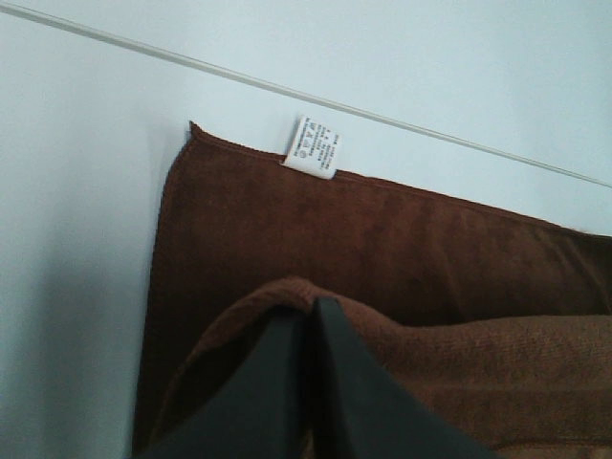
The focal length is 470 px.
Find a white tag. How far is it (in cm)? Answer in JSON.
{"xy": [312, 147], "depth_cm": 22.6}
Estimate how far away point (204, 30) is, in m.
0.220
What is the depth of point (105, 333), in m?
0.169
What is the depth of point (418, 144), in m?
0.278
